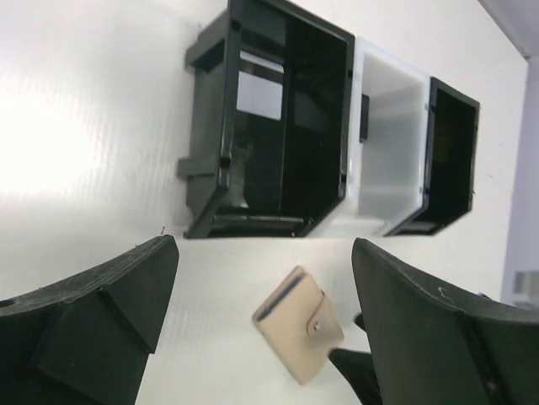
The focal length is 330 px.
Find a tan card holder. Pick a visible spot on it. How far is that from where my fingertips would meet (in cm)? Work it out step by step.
Where the fingertips would meet: at (263, 241), depth ≈ 15.0 cm
Tan card holder: at (296, 321), depth ≈ 35.1 cm
Forward = object depth − fingertip depth = 35.1 − 15.0 = 20.1 cm
Right of the fingertips ≈ 3.0 cm
Down from the fingertips ≈ 10.7 cm
Straight-line distance = √(forward² + right² + down²) = √(20.1² + 3.0² + 10.7²) = 23.0 cm
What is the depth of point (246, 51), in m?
0.301
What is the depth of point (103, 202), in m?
0.243
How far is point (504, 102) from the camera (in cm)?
66.2
